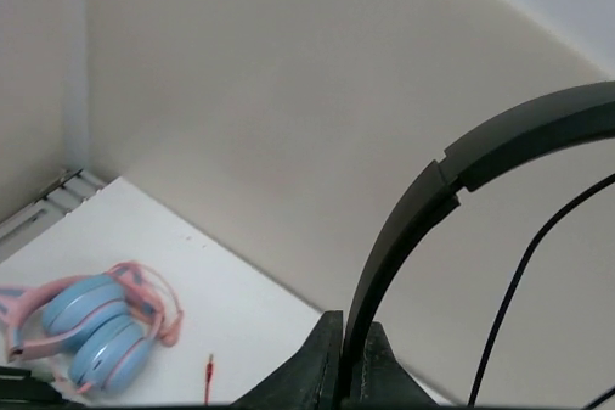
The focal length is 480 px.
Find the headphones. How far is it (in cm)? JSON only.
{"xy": [90, 314], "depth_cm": 50.4}
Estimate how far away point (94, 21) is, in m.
0.531
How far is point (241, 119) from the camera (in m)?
0.549
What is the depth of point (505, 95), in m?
0.425
